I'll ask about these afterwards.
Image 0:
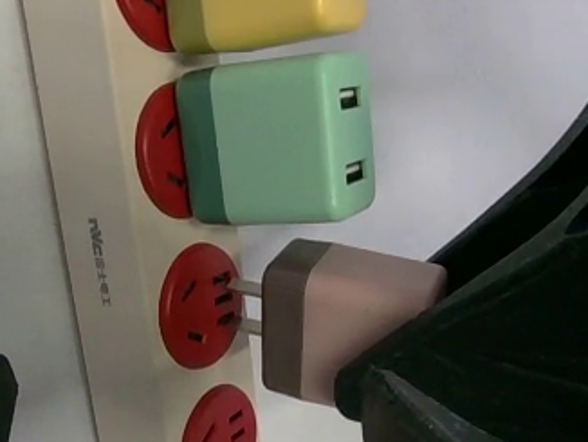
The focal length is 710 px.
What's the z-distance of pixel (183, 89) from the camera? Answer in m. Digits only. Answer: 0.186
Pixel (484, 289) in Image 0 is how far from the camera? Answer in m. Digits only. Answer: 0.157
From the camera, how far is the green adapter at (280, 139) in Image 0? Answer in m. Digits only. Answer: 0.175
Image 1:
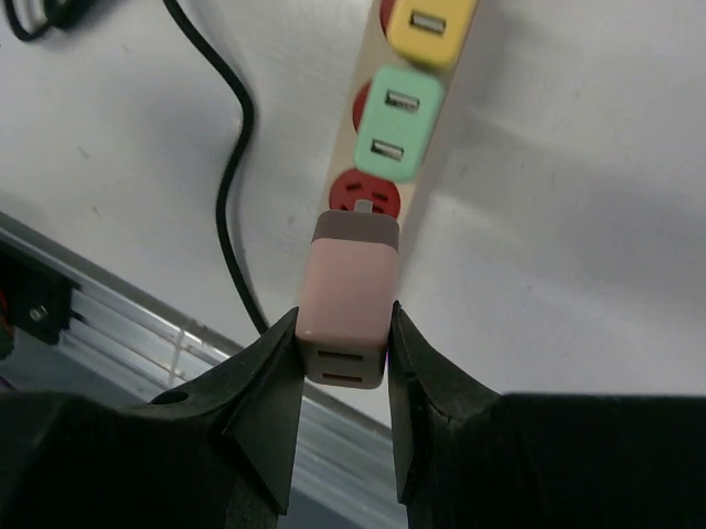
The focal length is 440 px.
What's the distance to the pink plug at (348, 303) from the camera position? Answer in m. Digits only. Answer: 0.120
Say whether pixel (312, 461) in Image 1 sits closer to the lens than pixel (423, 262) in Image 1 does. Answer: No.
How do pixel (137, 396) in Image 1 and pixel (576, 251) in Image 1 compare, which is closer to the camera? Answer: pixel (576, 251) in Image 1
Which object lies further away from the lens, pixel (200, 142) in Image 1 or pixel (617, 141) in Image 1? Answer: pixel (200, 142) in Image 1
